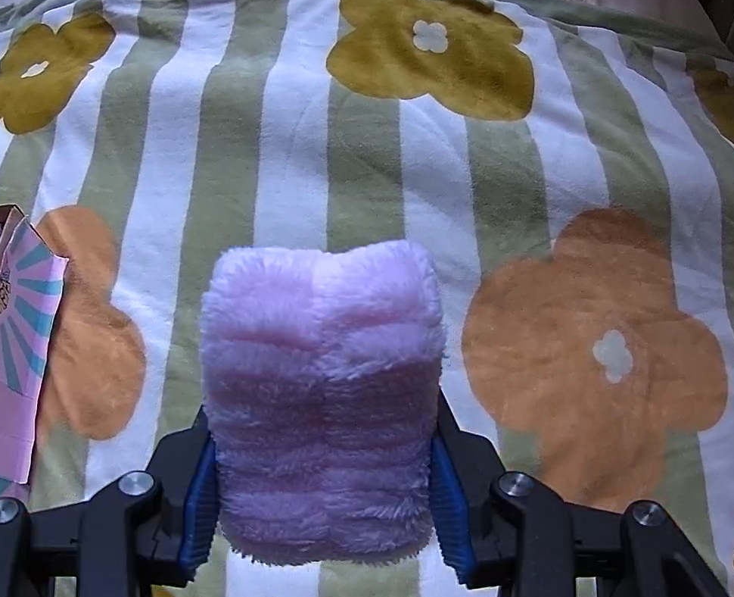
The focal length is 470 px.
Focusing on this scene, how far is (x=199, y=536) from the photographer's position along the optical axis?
0.070m

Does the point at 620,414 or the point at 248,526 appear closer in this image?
the point at 248,526

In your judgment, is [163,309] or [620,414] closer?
[620,414]

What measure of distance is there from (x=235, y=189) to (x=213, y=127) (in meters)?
0.079

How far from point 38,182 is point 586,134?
0.613 meters

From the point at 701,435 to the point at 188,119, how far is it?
0.613 m

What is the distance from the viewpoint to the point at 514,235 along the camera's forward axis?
0.417 meters

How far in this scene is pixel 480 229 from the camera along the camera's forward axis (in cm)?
42.1

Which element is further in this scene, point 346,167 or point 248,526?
point 346,167

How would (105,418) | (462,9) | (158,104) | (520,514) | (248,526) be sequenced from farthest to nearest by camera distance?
(462,9)
(158,104)
(105,418)
(248,526)
(520,514)

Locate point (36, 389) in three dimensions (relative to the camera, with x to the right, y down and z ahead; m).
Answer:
(-0.296, 0.088, 0.336)

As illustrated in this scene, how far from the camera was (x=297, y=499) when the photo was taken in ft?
0.308

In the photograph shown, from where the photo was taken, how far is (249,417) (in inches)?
3.55

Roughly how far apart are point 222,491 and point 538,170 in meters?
0.409

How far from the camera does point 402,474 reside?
0.095 meters

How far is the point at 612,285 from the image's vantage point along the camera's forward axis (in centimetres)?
39.6

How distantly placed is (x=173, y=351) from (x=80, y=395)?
0.325ft

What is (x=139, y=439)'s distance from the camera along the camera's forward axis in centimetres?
34.3

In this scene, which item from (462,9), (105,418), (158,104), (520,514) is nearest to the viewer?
(520,514)

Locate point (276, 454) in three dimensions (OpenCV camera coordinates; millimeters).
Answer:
(-18, 33, 92)

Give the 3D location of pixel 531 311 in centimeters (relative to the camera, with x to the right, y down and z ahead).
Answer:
(14.8, 1.2, 39.8)

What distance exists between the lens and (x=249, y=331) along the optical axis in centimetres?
8.6

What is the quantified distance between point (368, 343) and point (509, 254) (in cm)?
35.7
